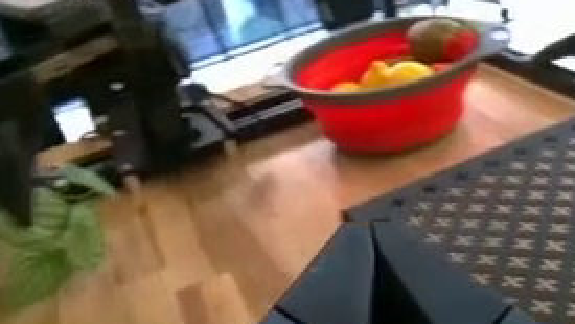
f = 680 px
**Question:** hey which is further back, pixel 103,159 or pixel 481,32
**Answer:** Pixel 103,159

**Question:** How much distance separates the camera from pixel 270,170? Roughly is fine.
**Answer:** 666 millimetres

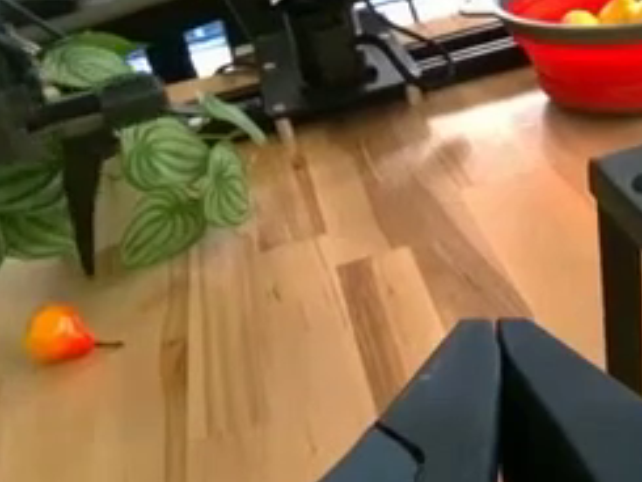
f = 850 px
**Question:** hey which is further back, pixel 245,407 or pixel 321,48
**Answer:** Pixel 321,48

**Question:** How much distance separates the camera from pixel 134,480? Roughly is fine.
**Answer:** 400 millimetres

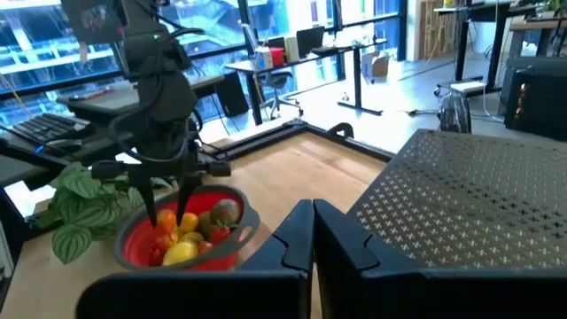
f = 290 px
**Question:** hey which is further back, pixel 543,61 or pixel 406,59
**Answer:** Pixel 406,59

**Question:** How much distance separates the camera from pixel 227,189? Roughly is fine.
**Answer:** 505 millimetres

